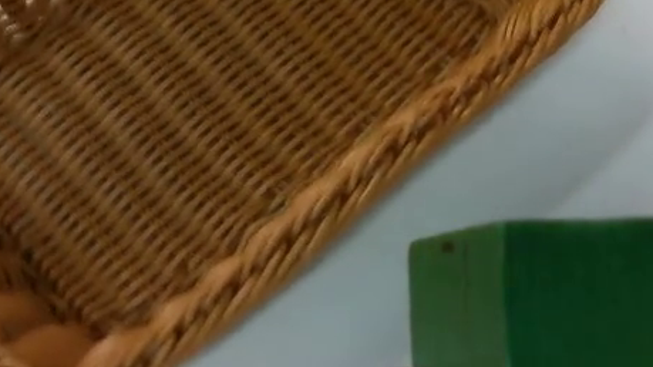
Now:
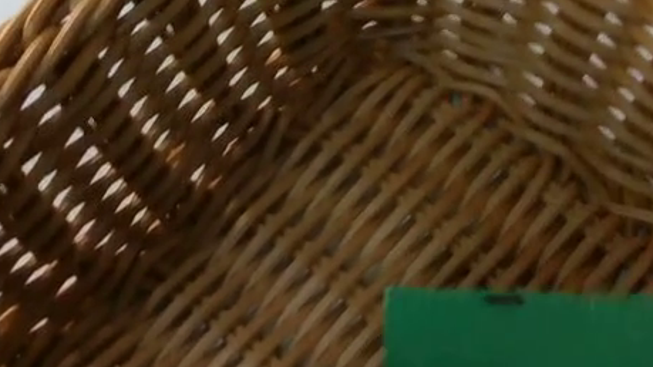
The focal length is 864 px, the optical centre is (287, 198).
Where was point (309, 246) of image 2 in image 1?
out of view
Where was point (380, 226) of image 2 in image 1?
out of view
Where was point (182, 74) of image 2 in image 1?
out of view
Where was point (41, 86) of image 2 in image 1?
out of view
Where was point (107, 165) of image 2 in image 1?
out of view
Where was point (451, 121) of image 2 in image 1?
out of view
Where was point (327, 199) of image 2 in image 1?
out of view
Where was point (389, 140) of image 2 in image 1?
out of view
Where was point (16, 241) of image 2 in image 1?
out of view
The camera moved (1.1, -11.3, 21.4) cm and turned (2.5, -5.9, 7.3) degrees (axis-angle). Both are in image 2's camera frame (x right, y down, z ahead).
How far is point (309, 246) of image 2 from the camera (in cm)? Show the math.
Same point in image 1: out of view, so can't triangulate
Estimated depth ≈ 19.7 cm
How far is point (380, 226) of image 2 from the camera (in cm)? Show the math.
Same point in image 1: out of view, so can't triangulate
Estimated depth ≈ 19.8 cm
